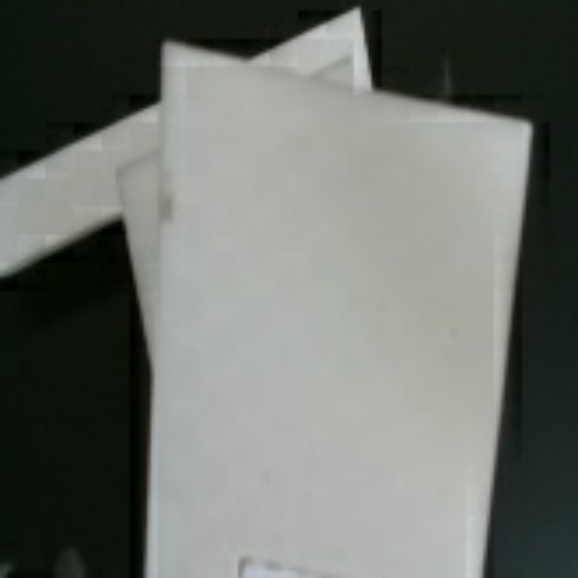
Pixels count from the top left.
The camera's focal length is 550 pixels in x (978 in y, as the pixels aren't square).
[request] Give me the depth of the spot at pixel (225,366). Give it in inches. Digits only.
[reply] 3.6
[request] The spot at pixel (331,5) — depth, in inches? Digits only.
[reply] 10.2
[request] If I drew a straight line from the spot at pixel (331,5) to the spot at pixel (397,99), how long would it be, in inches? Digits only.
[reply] 7.3
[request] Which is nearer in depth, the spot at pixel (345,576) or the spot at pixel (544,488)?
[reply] spot at pixel (345,576)
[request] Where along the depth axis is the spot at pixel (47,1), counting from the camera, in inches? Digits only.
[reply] 10.2
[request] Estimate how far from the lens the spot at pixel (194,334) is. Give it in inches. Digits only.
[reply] 3.6
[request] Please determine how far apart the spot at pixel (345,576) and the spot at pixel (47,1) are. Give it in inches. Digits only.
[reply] 8.9
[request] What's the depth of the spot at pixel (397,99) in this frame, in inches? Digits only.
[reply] 3.3
